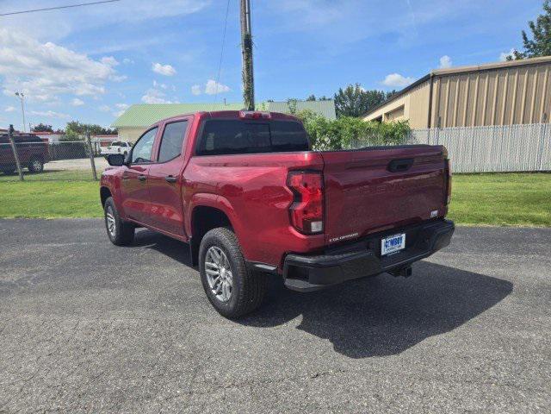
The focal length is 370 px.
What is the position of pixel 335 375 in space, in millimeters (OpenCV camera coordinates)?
(426, 1200, 2654)

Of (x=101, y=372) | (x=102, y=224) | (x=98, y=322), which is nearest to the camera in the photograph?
(x=101, y=372)

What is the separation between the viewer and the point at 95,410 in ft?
7.77

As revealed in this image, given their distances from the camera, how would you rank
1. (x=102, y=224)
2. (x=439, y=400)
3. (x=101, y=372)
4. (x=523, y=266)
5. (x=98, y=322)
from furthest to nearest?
(x=102, y=224)
(x=523, y=266)
(x=98, y=322)
(x=101, y=372)
(x=439, y=400)

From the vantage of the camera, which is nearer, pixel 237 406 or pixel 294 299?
pixel 237 406

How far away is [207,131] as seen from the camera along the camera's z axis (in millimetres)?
4184

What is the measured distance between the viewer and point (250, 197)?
3.09 meters

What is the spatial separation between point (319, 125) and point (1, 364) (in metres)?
13.9

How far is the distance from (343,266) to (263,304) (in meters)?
1.39

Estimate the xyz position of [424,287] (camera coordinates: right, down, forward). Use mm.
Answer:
(1661, 900, 4164)

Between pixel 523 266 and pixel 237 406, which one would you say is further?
pixel 523 266

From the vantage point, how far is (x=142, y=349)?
10.1ft

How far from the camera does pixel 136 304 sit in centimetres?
397

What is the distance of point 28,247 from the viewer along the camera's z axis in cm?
642

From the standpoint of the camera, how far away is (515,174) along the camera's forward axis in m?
14.4

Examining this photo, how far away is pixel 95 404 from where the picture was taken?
7.91 ft

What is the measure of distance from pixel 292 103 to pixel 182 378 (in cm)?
2412

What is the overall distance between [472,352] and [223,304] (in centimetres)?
214

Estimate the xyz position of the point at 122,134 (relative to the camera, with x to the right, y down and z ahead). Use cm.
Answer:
(-1993, -937, 4856)

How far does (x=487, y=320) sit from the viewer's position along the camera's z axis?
338cm

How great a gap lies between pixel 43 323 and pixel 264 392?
2426 mm

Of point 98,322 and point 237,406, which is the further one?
point 98,322

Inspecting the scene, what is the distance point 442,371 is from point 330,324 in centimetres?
103
